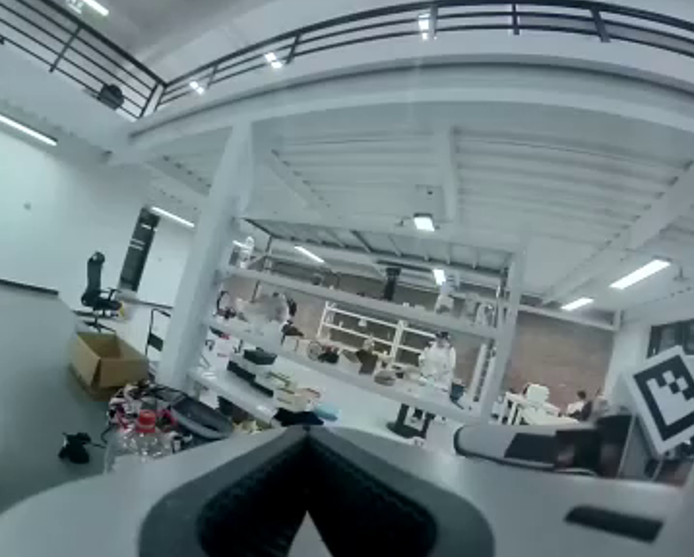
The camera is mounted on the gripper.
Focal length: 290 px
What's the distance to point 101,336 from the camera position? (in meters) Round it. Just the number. 1.9
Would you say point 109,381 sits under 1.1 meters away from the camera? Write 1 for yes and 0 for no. 0
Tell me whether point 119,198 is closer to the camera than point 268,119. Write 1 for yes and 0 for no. 0
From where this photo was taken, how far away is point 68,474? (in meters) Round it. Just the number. 0.8
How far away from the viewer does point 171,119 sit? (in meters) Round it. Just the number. 2.8
